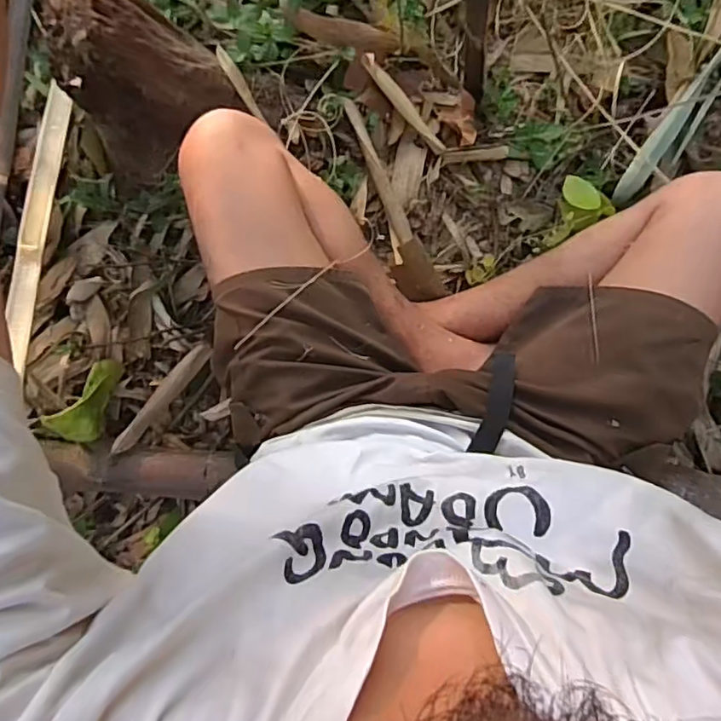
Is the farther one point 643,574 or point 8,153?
point 8,153

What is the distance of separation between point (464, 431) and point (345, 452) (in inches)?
4.54

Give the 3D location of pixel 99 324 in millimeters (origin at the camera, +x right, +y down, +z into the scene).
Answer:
(-370, -51, 829)

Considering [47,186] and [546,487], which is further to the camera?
[47,186]

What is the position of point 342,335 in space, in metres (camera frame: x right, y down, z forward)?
(-0.020, -0.027, 0.631)

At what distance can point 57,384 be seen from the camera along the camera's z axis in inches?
31.68

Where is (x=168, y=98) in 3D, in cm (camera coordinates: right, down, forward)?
(-23.1, -31.5, 70.2)

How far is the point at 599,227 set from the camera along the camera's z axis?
25.47 inches

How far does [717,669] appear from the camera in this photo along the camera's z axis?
0.204 meters

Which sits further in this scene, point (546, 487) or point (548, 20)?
point (548, 20)

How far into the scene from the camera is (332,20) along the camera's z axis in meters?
0.756

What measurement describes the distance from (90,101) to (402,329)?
1.439ft

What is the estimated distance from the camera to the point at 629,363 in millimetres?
566

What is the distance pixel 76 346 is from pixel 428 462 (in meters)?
0.580

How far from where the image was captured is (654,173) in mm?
730

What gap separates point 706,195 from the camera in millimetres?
607

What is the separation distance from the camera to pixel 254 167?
0.627 meters

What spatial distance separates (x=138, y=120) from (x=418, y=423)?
50.2cm

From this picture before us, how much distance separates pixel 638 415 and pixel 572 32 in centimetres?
52.4

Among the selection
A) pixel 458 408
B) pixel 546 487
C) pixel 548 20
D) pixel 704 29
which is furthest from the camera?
pixel 548 20

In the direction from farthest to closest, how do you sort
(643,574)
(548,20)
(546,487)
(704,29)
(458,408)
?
(548,20) > (704,29) > (458,408) > (546,487) > (643,574)

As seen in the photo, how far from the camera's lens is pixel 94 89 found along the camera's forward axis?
64.3cm

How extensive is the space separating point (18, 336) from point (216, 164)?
32.9cm
